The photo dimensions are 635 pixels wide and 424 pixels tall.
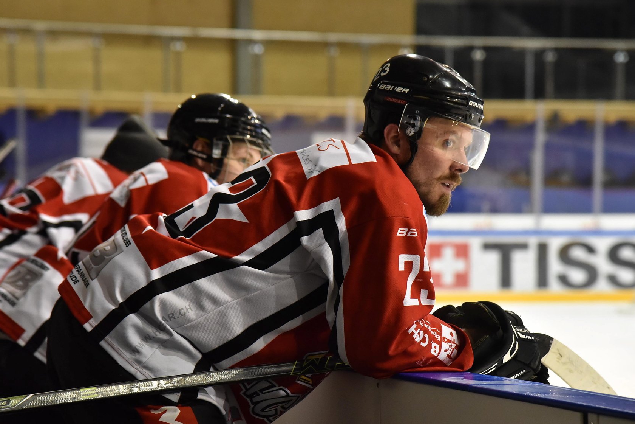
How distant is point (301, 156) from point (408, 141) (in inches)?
12.8

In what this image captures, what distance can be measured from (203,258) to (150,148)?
10.1 ft

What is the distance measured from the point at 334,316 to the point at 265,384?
0.81 feet

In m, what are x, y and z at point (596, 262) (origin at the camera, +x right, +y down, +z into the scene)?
(2.84, 0.52, 14.76)

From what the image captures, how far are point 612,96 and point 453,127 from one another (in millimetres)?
15090

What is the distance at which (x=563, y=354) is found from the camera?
333cm

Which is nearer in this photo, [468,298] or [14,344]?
[14,344]

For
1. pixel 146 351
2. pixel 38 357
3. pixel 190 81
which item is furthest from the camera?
pixel 190 81

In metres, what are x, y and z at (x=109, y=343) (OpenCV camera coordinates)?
(-0.37, 0.24, 2.60)

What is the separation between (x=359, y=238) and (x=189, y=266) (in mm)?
311

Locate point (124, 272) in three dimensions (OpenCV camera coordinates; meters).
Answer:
(-0.35, 0.11, 2.63)

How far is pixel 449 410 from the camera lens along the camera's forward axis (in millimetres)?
2534

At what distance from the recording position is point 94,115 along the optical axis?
15819 millimetres

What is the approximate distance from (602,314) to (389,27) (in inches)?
325

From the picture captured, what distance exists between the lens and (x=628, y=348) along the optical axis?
8787mm

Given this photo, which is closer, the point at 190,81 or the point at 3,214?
the point at 3,214

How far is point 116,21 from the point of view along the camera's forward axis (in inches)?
749

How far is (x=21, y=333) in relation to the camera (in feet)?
12.7

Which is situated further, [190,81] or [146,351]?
[190,81]

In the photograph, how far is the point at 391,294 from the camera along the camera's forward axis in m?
2.49

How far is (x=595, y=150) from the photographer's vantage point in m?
16.2

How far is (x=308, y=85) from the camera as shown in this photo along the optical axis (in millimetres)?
18668

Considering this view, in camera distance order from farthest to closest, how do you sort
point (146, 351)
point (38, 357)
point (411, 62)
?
1. point (38, 357)
2. point (411, 62)
3. point (146, 351)
